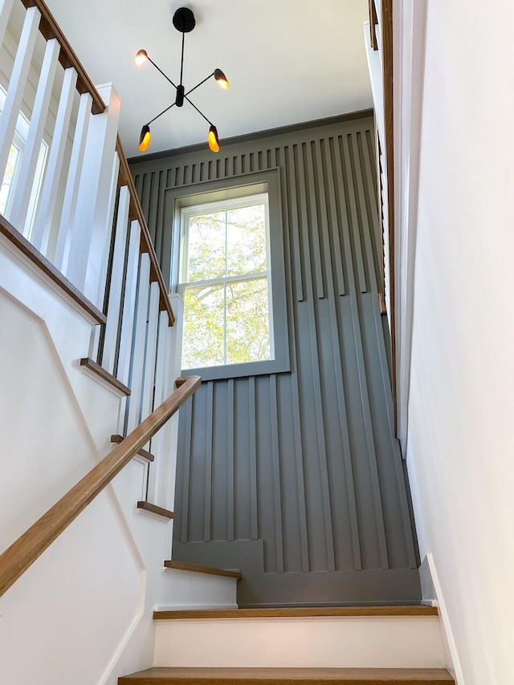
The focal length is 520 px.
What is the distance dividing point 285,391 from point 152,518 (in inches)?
66.7

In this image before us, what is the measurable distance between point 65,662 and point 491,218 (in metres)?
1.47

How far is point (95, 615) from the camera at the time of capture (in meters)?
1.53

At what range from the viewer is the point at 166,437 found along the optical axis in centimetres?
227

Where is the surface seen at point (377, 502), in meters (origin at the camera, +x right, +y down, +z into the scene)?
(0.71, 0.95, 3.09)

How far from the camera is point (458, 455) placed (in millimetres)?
1033

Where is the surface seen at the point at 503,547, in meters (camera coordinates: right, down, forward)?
(0.35, 0.29, 0.74)

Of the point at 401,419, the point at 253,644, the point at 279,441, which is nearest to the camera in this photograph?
the point at 253,644

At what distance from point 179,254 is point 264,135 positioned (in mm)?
1250

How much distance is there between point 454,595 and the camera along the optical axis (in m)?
1.38

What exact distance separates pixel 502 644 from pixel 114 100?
215 cm

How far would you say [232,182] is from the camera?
4.36 m

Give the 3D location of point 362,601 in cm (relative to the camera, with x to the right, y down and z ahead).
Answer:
(58, 143, 287)

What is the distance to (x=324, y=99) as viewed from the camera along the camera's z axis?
4172mm

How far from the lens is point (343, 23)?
3637 mm

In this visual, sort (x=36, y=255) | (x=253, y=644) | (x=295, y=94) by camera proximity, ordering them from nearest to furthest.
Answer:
(x=36, y=255) → (x=253, y=644) → (x=295, y=94)

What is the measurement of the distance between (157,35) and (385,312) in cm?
250

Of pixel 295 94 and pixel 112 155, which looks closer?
pixel 112 155

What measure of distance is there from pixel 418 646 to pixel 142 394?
1.36 m

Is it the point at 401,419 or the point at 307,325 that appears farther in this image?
the point at 307,325

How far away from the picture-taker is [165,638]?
6.16ft

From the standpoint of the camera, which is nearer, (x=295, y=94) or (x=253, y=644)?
(x=253, y=644)

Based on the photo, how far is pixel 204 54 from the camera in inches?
149
